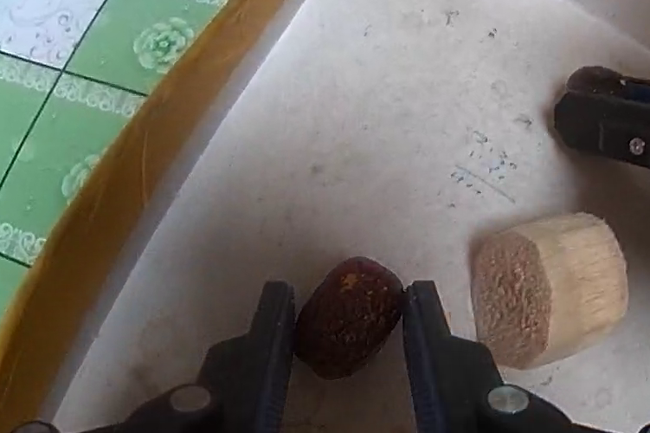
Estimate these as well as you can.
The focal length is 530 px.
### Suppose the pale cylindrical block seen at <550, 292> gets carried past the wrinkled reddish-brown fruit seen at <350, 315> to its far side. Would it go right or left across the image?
Left

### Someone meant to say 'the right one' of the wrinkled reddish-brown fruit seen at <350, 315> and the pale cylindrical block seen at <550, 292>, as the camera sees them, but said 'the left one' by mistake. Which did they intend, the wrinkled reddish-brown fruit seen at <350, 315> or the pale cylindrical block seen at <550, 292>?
The pale cylindrical block

